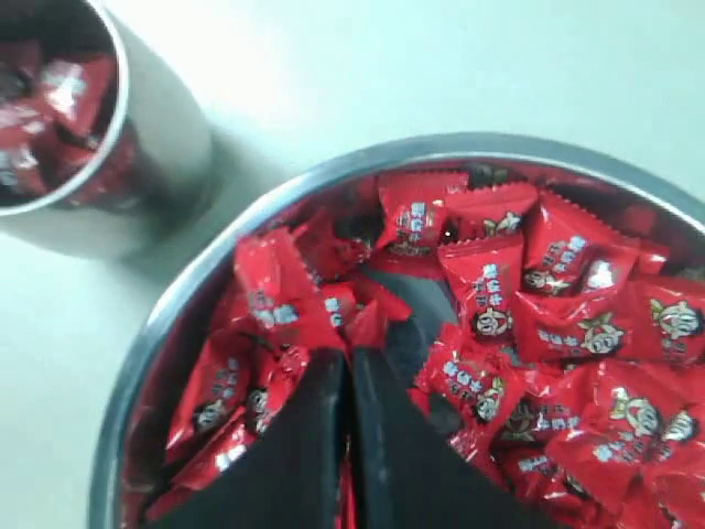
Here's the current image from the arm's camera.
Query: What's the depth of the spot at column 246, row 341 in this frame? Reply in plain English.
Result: It's about 18.7 centimetres away.
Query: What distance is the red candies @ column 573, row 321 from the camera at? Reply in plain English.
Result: I'd estimate 17.1 centimetres.
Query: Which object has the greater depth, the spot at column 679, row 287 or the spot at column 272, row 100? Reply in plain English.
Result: The farther one is the spot at column 272, row 100.
